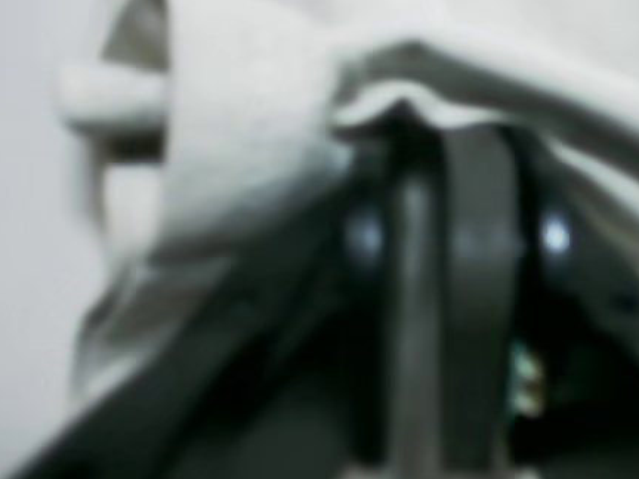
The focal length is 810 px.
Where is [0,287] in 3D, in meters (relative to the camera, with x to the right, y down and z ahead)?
(-0.049, 0.007, 0.135)

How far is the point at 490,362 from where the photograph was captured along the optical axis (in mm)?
99

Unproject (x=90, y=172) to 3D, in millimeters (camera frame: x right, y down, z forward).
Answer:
(-35, -11, 134)

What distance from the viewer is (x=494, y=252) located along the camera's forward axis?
0.095 m

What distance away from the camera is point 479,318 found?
9.7 centimetres

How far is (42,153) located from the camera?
0.135m

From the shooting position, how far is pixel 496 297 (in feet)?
0.315

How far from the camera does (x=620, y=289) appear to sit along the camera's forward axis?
8.6cm

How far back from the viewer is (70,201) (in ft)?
0.441

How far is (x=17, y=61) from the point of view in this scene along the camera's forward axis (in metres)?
0.134

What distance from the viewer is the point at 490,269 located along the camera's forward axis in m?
0.095

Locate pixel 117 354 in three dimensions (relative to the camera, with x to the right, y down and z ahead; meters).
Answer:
(-0.031, 0.018, 0.131)
